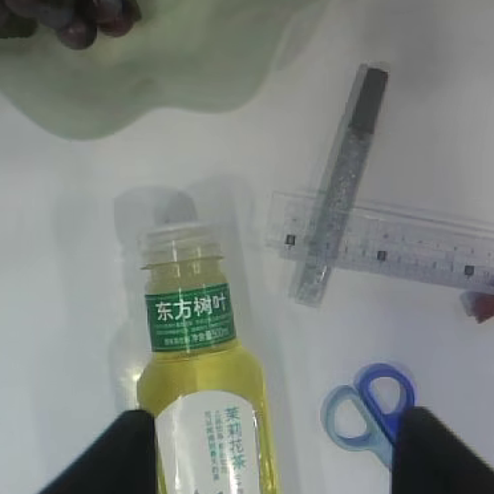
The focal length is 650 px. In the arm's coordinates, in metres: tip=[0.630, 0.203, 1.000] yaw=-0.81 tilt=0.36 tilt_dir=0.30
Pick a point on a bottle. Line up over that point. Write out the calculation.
Bottle: at (202, 384)
Spot straight below the gripper: (205, 332)
Offset right in the picture ≈ -0.002 m
Offset up in the picture ≈ -0.022 m
Picture right, in the arm's axes = (cos(yaw), sin(yaw)) = (cos(-0.81), sin(-0.81)) = (0.689, -0.724)
Picture up, in the arm's axes = (-sin(yaw), cos(yaw)) = (0.724, 0.689)
Move = offset right × picture right + offset up × picture up = -0.002 × (0.689, -0.724) + (-0.022) × (0.724, 0.689) = (-0.017, -0.014) m
Target = tip + move = (0.630, 0.203) + (-0.017, -0.014) = (0.613, 0.189) m
Length of the move = √((-0.017)² + (-0.014)²) = 0.022 m
Lined up to begin with (within 0.02 m)? 0.022 ≥ 0.02, so no
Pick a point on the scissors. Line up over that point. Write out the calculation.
Scissors: at (383, 424)
Spot straight below the gripper: (205, 332)
Offset right in the picture ≈ 0.101 m
Offset up in the picture ≈ -0.058 m
Picture right, in the arm's axes = (cos(yaw), sin(yaw)) = (cos(-0.81), sin(-0.81)) = (0.689, -0.724)
Picture up, in the arm's axes = (-sin(yaw), cos(yaw)) = (0.724, 0.689)
Move = offset right × picture right + offset up × picture up = 0.101 × (0.689, -0.724) + (-0.058) × (0.724, 0.689) = (0.028, -0.113) m
Target = tip + move = (0.630, 0.203) + (0.028, -0.113) = (0.658, 0.090) m
Length of the move = √(0.028² + (-0.113)²) = 0.116 m
Lined up to begin with (within 0.02 m)? 0.116 ≥ 0.02, so no
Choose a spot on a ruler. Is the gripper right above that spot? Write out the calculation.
Ruler: at (417, 245)
Spot straight below the gripper: (205, 332)
Offset right in the picture ≈ 0.121 m
Offset up in the picture ≈ 0.041 m
Picture right, in the arm's axes = (cos(yaw), sin(yaw)) = (cos(-0.81), sin(-0.81)) = (0.689, -0.724)
Picture up, in the arm's axes = (-sin(yaw), cos(yaw)) = (0.724, 0.689)
Move = offset right × picture right + offset up × picture up = 0.121 × (0.689, -0.724) + 0.041 × (0.724, 0.689) = (0.113, -0.059) m
Target = tip + move = (0.630, 0.203) + (0.113, -0.059) = (0.743, 0.144) m
Length of the move = √(0.113² + (-0.059)²) = 0.127 m
Lined up (within 0.02 m)? 0.127 ≥ 0.02, so no
